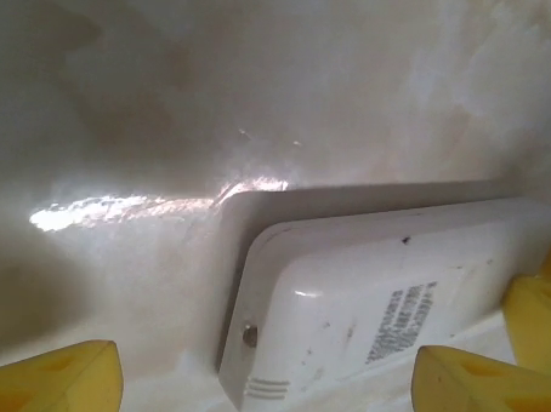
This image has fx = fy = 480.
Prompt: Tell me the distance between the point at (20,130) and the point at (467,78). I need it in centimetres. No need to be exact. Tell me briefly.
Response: They're about 11 centimeters apart.

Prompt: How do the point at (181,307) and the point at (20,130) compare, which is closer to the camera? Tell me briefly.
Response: Going with the point at (20,130).

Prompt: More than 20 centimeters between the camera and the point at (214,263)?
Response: No

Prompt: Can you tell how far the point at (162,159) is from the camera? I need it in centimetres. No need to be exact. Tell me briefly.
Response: Maybe 9 centimeters.

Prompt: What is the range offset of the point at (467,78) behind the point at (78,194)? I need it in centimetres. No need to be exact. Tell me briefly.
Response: Around 4 centimeters deeper.

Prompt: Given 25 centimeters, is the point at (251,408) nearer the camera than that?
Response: Yes

